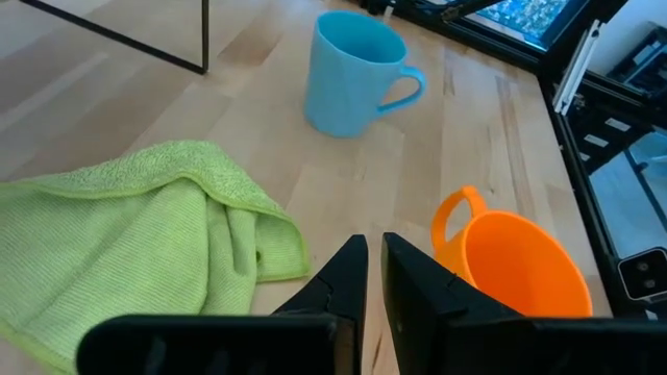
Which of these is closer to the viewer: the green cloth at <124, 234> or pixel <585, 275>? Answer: the green cloth at <124, 234>
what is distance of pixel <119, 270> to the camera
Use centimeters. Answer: 20 cm
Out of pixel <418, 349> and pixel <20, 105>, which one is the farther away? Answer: pixel <20, 105>
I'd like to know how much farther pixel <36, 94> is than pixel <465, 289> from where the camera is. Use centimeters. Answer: 21 cm
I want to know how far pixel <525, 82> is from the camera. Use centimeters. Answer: 59 cm
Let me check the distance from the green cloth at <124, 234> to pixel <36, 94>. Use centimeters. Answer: 18 cm
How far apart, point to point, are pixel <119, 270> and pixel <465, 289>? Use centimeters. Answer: 21 cm
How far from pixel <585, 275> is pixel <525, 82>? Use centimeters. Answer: 38 cm
